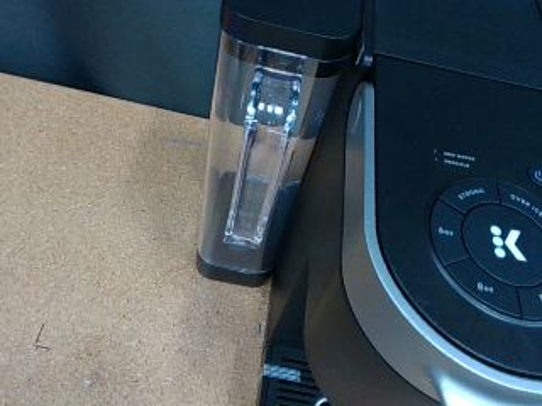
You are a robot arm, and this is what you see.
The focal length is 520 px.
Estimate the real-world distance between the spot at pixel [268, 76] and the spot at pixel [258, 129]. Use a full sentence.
The estimated distance from the spot at pixel [258, 129] to the spot at pixel [268, 76] is 3.1 cm.

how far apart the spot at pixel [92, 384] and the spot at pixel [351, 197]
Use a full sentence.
distance from the spot at pixel [92, 384] to the spot at pixel [351, 197] is roughly 31.8 cm

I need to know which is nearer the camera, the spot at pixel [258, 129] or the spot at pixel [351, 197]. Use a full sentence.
The nearer to the camera, of the spot at pixel [258, 129] and the spot at pixel [351, 197], is the spot at pixel [351, 197].

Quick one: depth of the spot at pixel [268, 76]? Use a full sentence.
Relative to the camera, the spot at pixel [268, 76] sits at a depth of 29.2 cm.

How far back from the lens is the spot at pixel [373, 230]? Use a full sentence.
In this image, the depth of the spot at pixel [373, 230] is roughly 20.6 cm.

